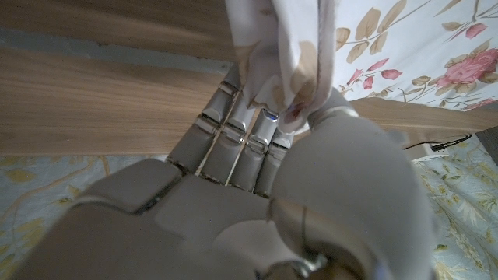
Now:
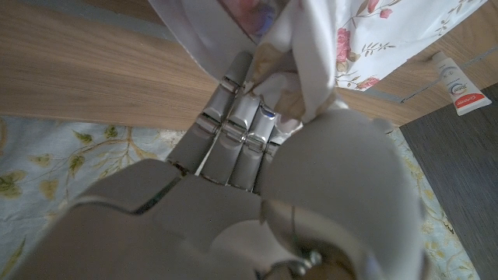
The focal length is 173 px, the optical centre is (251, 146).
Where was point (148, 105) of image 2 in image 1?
hidden
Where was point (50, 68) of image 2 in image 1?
[163, 117]
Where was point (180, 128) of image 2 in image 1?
hidden
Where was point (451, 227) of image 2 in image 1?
out of view
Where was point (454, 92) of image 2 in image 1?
out of view
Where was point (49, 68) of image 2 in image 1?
[162, 117]
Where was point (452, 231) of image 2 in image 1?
out of view
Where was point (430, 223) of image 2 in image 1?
out of view
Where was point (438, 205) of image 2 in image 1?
out of view
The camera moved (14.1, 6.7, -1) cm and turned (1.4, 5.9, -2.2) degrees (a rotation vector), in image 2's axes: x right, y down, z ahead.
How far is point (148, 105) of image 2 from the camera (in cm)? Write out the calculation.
Same point in image 1: hidden, so can't triangulate
Estimated depth ≈ 36.0 cm
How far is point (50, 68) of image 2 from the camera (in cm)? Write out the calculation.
Same point in image 1: (163, 117)
Lens distortion: small, but non-square pixels can throw off triangulation
Estimated depth ≈ 25.7 cm
